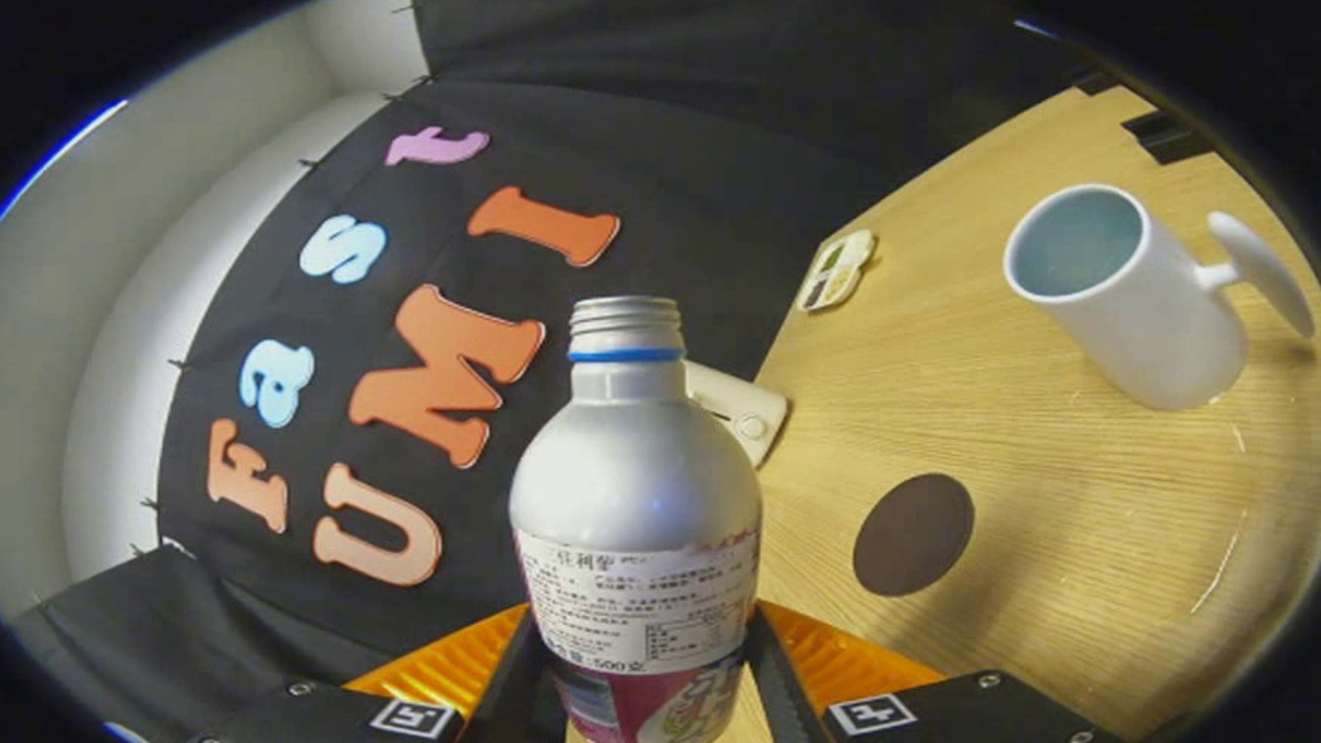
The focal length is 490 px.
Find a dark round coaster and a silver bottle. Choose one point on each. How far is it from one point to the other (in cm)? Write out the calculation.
Dark round coaster: at (913, 534), depth ≈ 20.7 cm
Silver bottle: at (635, 482), depth ≈ 9.9 cm
Difference across the image ≈ 14.5 cm
Depth difference = 20.7 − 9.9 = 10.8 cm
Total distance = √(difference across the image² + depth difference²) = √(14.5² + 10.8²) = 18.1 cm
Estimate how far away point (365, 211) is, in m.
0.70
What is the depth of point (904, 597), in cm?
19.1
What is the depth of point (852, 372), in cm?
35.7
